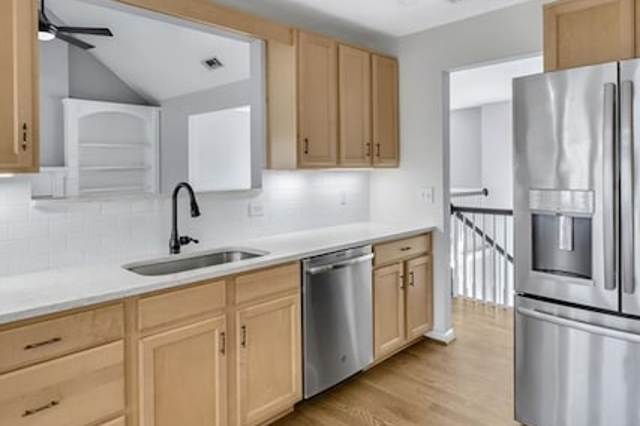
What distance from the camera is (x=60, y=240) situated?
2.31 metres

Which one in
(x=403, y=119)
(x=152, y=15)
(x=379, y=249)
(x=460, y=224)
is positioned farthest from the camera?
(x=460, y=224)

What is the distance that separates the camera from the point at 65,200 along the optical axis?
229 cm

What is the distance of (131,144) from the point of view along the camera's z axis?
8.33 feet

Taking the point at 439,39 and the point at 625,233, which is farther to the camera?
the point at 439,39

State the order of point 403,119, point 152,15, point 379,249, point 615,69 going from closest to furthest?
point 615,69 → point 152,15 → point 379,249 → point 403,119

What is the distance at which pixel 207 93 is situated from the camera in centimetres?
290

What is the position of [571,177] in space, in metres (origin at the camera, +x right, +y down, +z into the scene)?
(1.23, -0.18, 2.22)

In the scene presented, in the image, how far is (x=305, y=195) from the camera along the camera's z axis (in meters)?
3.60

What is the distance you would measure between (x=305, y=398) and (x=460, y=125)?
6.98 metres

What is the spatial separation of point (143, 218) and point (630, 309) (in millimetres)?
2481

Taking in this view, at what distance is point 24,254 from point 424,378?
2.51m

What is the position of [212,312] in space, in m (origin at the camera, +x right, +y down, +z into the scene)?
(-0.52, 0.48, 2.29)

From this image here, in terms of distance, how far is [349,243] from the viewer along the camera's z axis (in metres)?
3.00

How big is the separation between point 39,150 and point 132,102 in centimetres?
65

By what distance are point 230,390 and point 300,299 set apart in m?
0.61

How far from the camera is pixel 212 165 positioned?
9.56ft

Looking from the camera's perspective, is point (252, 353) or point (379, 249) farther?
point (379, 249)

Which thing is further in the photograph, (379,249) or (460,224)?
(460,224)

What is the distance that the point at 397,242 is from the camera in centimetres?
342

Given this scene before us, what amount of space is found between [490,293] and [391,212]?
1.57m

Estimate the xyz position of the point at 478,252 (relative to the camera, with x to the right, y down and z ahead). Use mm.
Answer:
(1709, 413, 4974)

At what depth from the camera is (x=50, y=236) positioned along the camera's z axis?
89.4 inches
